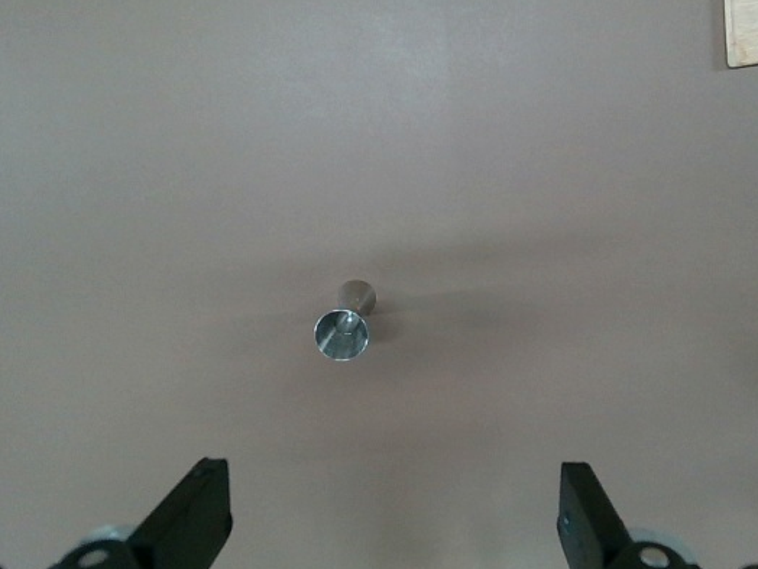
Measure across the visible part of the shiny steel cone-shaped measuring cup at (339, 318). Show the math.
Physical span ≈ 4.1 cm
Edges: (322, 315), (367, 323)
Span in the image = sqrt((367 - 322)^2 + (323 - 315)^2) = 46 px
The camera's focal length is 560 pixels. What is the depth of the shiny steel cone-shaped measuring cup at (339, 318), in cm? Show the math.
Depth = focal length * physical span / span in the image = 560 * 4.1 / 46 = 49.9 cm
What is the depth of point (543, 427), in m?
0.645
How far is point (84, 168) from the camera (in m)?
0.562
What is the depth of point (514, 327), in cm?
61.7
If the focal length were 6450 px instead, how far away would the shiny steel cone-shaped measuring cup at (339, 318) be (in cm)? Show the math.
Depth = focal length * physical span / span in the image = 6450 * 4.1 / 46 = 574.9 cm
